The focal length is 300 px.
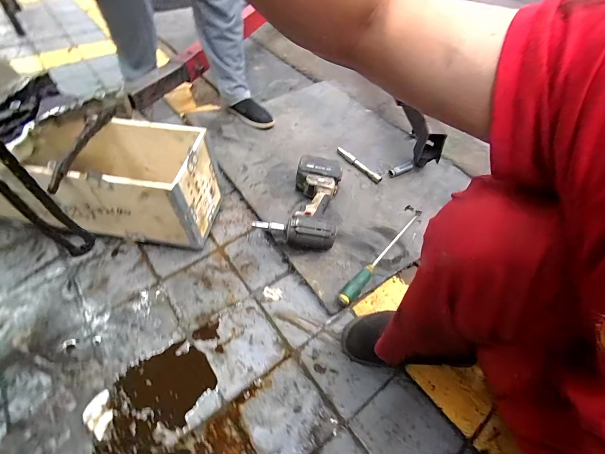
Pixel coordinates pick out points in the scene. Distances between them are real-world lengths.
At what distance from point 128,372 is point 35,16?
1971mm

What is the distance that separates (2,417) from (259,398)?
444 millimetres

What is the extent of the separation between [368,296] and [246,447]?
1.223 feet

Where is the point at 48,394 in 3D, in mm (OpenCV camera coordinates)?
(-462, 306, 548)

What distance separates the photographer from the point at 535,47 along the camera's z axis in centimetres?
18.3

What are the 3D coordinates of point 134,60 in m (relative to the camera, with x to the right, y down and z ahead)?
(-0.589, -0.583, 1.053)

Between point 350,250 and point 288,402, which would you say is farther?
point 350,250

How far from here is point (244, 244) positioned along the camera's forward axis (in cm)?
75.5

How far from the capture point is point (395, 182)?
914mm

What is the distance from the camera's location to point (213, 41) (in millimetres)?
980

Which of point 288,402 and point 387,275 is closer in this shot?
point 288,402

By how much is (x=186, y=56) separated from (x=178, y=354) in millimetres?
1042

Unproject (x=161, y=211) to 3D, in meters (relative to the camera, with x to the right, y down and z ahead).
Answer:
(-0.290, -0.033, 0.618)

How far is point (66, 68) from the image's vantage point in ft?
3.991

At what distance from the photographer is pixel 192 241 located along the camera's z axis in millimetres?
698

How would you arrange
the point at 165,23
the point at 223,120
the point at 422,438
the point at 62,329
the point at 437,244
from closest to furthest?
the point at 437,244 → the point at 422,438 → the point at 62,329 → the point at 223,120 → the point at 165,23

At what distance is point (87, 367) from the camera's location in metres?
0.576

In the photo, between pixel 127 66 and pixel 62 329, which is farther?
pixel 127 66

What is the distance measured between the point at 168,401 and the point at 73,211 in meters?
0.451

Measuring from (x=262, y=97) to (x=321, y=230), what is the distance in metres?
0.841

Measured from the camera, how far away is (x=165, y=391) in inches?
21.95

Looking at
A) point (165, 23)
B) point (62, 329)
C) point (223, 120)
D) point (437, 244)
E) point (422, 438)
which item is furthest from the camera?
point (165, 23)

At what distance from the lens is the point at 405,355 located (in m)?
0.505
